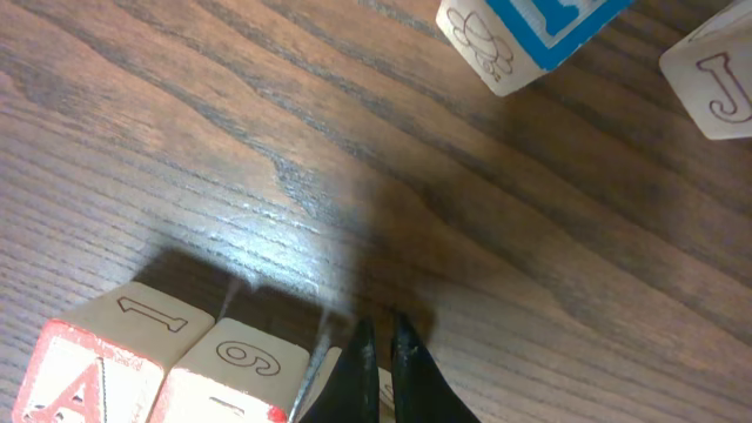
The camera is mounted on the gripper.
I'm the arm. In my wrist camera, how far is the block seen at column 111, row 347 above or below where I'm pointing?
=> 0.5 cm up
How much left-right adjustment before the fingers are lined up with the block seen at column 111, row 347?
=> 6.1 cm to the left
